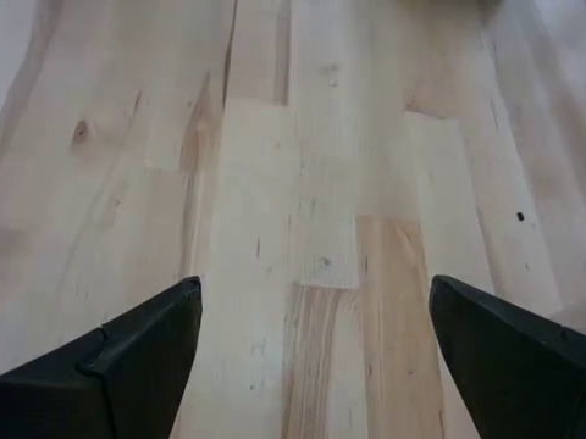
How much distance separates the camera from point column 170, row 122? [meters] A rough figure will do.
0.25 m.
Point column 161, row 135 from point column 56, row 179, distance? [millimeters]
65 mm.
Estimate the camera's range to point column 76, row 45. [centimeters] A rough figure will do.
26 cm.
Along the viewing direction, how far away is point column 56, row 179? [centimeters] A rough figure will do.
22 cm.
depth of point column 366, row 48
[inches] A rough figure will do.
13 in.
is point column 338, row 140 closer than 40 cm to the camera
Yes.
